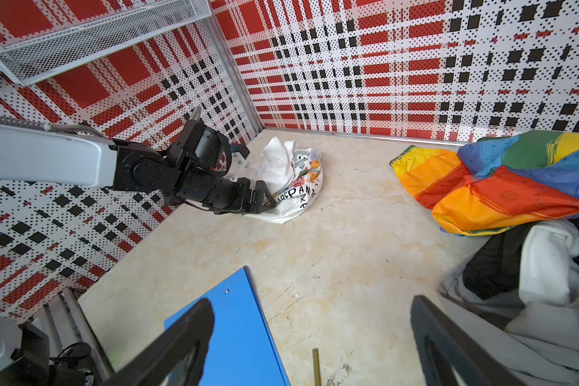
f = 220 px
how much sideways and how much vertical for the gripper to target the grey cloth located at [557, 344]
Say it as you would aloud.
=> Twenty-two centimetres right, then twelve centimetres down.
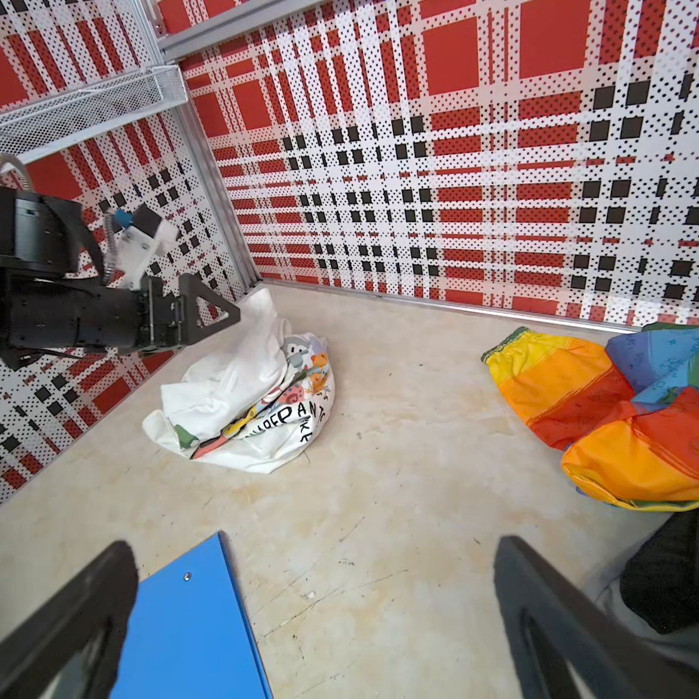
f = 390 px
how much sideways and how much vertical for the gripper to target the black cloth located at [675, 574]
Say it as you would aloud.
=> Twenty-six centimetres right, then eighteen centimetres down.
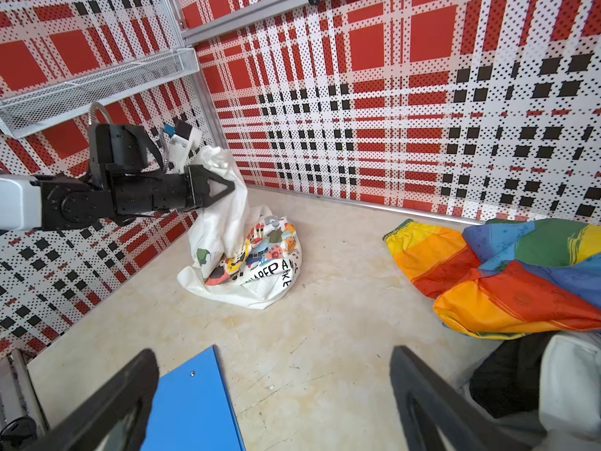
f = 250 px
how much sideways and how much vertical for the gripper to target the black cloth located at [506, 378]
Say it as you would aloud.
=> Twenty-six centimetres right, then nineteen centimetres down.
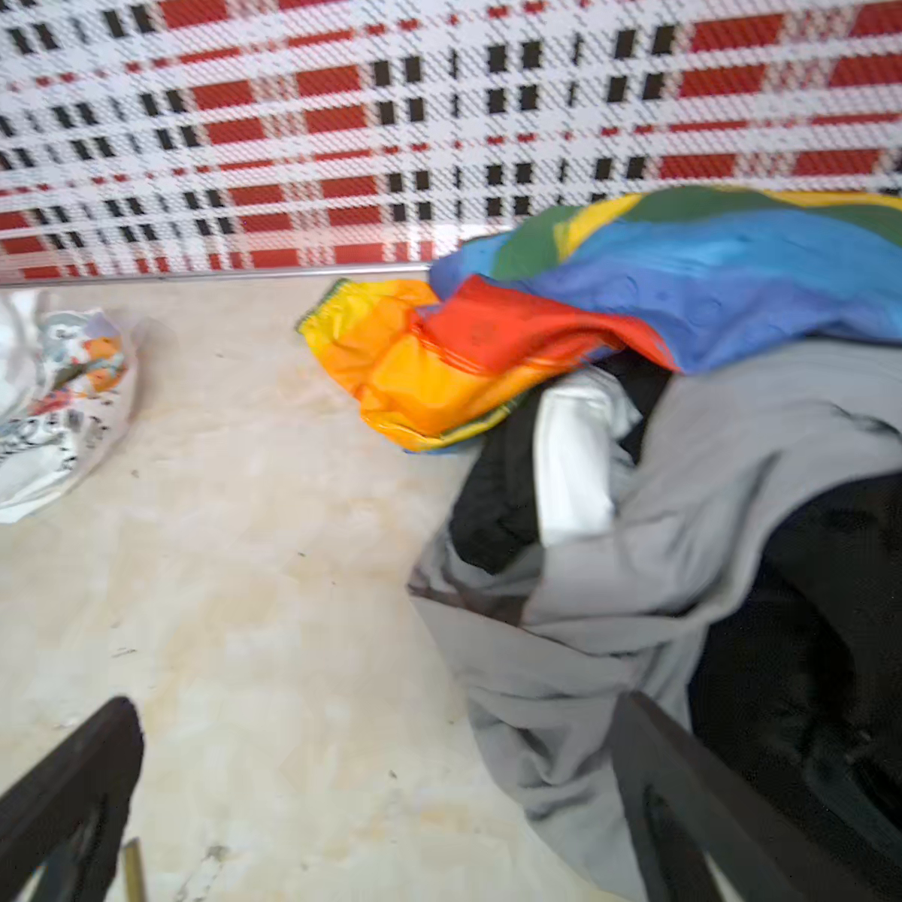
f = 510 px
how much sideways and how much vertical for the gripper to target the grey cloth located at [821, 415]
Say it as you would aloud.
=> Seventeen centimetres right, then one centimetre up.
